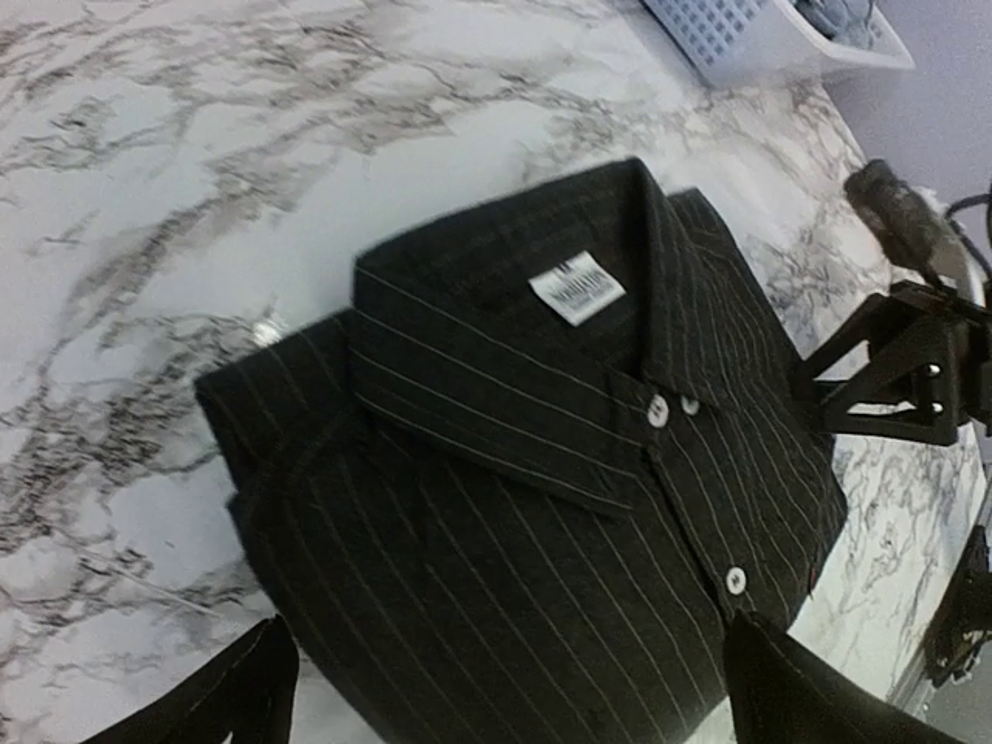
Input: In the camera's view, shifting the gripper which way, left or right, would narrow the sideways gap to the white button at pixel (659, 406)?
a: right
b: left
Output: a: right
Input: Which side of centre would the white button at pixel (659, 406) appear on in a copy of this photo wrongly mirrored left-to-right twice, left or right?
a: left
b: right
Output: b: right
